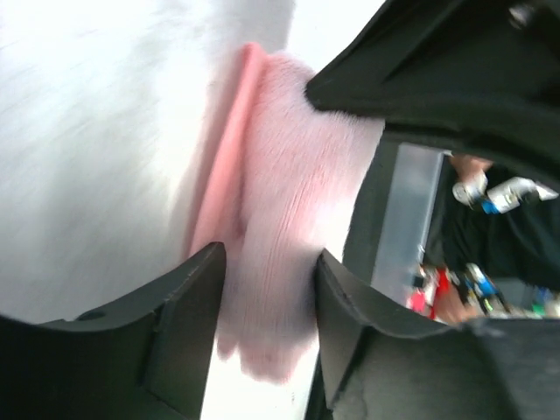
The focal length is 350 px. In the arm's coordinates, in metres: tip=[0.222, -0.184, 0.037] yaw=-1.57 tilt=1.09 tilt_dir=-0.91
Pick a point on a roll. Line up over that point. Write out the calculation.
Roll: pixel (280, 220)
Where the gripper would land: (266, 253)
Error right in the picture ≈ -0.002 m
Error up in the picture ≈ 0.018 m
Picture right, in the arm's axes = (cos(yaw), sin(yaw)) = (cos(-1.57), sin(-1.57)) = (0.001, -1.000)
Picture up, in the arm's axes = (-sin(yaw), cos(yaw)) = (1.000, 0.001)
Move = error right × picture right + error up × picture up = -0.002 × (0.001, -1.000) + 0.018 × (1.000, 0.001) = (0.018, 0.002) m
New position = tip + move = (0.222, -0.184) + (0.018, 0.002) = (0.240, -0.182) m
Length of the move = √(0.018² + 0.002²) = 0.018 m
Already lined up (within 0.02 m)? 0.018 < 0.02, so yes
